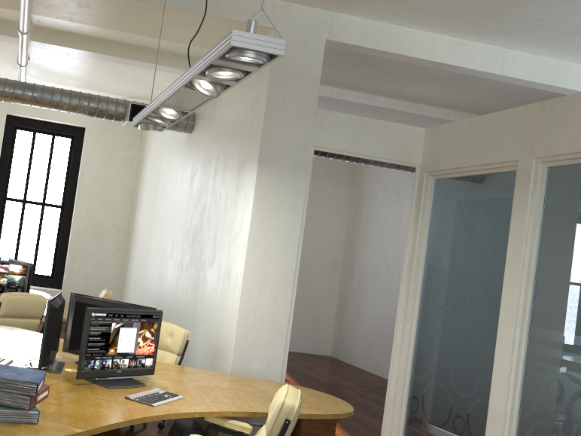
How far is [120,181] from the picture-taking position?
42.8 feet

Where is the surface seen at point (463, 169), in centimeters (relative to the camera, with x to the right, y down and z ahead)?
(159, -46, 695)

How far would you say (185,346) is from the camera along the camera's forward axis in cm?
665

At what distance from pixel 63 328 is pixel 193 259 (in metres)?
1.89

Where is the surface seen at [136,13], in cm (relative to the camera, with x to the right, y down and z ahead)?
(-155, -211, 670)

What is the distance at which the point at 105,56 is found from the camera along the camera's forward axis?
351 inches

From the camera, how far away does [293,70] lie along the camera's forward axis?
6989 millimetres

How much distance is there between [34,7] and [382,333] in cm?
893

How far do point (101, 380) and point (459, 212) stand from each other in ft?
12.8

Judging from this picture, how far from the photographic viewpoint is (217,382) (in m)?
5.58

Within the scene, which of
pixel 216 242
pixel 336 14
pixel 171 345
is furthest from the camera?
pixel 216 242

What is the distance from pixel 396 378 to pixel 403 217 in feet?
20.0

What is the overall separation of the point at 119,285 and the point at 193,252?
5085 millimetres

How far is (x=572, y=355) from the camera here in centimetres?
558

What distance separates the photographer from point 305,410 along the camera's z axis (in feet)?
16.9

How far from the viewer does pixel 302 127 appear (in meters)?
7.02

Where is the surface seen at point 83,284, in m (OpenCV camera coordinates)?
(-4.04, 1.33, 12.73)

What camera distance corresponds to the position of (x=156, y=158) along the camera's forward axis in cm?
1163

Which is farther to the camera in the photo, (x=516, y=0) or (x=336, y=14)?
(x=336, y=14)

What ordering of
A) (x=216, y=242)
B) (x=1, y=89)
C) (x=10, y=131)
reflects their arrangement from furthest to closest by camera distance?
1. (x=10, y=131)
2. (x=1, y=89)
3. (x=216, y=242)

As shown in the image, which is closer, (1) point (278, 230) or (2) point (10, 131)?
(1) point (278, 230)

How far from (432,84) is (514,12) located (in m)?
2.66

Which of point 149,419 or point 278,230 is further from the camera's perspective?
point 278,230
